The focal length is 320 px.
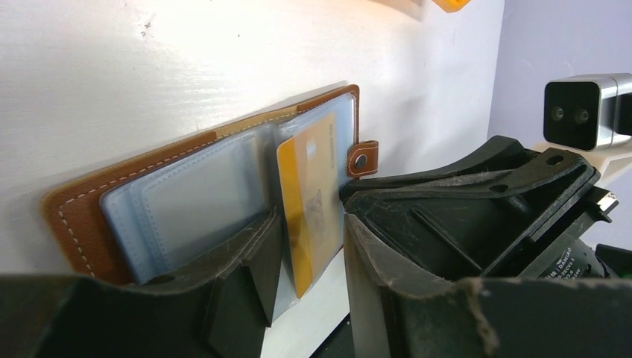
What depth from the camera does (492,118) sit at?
25.46 inches

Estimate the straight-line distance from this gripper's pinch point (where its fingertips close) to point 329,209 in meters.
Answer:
0.036

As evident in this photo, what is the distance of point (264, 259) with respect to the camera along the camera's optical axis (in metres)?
0.115

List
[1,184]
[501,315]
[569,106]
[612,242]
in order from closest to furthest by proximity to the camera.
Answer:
[501,315]
[1,184]
[569,106]
[612,242]

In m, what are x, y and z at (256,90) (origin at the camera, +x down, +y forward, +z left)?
(-0.039, 0.138, 0.028)

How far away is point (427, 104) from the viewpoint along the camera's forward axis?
12.53 inches

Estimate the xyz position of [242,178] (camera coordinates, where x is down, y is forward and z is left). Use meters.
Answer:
(-0.002, 0.134, 0.032)

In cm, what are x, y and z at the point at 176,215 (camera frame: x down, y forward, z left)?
(1.1, 11.3, 5.1)

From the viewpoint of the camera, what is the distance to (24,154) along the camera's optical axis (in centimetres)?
8.0

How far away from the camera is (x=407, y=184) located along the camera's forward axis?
0.652 ft

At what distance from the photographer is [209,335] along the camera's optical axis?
0.063 m

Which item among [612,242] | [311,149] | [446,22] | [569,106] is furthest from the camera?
[612,242]

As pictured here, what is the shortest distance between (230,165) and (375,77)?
13.7cm

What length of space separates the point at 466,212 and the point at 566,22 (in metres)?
0.577

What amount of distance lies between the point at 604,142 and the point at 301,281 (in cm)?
19.0

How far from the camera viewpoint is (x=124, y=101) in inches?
3.80

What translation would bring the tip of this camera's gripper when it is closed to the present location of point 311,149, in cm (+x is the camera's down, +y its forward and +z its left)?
(-3.3, 0.9, -0.1)

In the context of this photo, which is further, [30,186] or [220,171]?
[220,171]

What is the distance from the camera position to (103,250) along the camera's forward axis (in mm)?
96

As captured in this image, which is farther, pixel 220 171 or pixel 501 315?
pixel 220 171

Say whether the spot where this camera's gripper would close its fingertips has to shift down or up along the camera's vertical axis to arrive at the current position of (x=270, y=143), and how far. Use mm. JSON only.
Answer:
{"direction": "up", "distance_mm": 34}

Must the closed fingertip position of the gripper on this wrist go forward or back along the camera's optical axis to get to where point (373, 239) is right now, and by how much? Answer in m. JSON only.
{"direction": "back", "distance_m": 0.044}

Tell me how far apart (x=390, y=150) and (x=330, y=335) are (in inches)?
5.96

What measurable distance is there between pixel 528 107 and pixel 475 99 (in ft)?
0.651

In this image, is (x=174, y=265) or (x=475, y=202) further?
(x=475, y=202)

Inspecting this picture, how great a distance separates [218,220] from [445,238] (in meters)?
0.118

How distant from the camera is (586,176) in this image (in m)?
0.162
